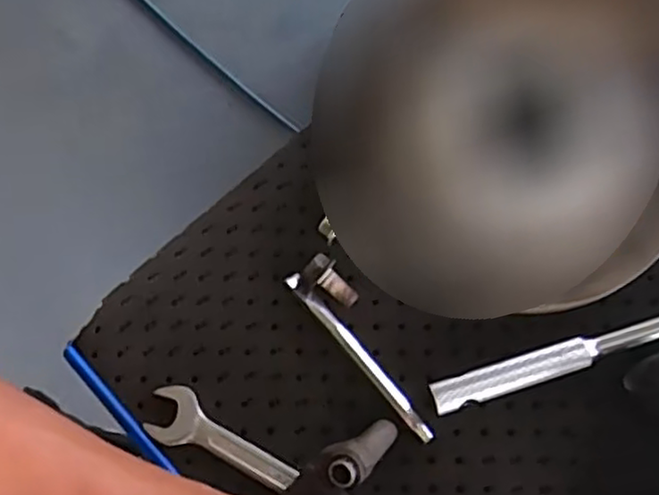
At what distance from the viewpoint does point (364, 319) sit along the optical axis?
441mm

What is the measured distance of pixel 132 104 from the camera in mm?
1863

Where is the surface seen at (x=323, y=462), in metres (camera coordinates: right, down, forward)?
(-0.003, 0.114, 0.370)

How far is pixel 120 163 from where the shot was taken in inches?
75.99

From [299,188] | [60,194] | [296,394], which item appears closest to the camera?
[296,394]

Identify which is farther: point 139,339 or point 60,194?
point 60,194

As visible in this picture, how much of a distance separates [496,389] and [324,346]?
4.19 inches

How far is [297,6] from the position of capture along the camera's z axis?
179.7 centimetres

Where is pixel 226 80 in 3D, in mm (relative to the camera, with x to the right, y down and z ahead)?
(-261, -421, 1763)

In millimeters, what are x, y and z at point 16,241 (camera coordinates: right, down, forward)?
(-918, -17, 2047)

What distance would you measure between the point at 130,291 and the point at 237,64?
1430 mm

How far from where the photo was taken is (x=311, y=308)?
442mm

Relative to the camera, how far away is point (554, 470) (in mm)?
410

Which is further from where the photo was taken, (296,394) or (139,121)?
(139,121)

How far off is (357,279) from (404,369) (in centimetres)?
6.5

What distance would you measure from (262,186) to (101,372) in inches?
6.22

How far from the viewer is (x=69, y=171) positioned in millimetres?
1984

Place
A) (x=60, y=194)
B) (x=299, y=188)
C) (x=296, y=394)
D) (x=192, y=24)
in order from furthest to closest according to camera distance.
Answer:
(x=60, y=194) > (x=192, y=24) > (x=299, y=188) > (x=296, y=394)

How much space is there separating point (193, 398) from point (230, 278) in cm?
7.9

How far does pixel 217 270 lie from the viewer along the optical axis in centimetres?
45.0

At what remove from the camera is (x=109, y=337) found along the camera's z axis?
436 mm

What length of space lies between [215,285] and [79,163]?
1.662 m
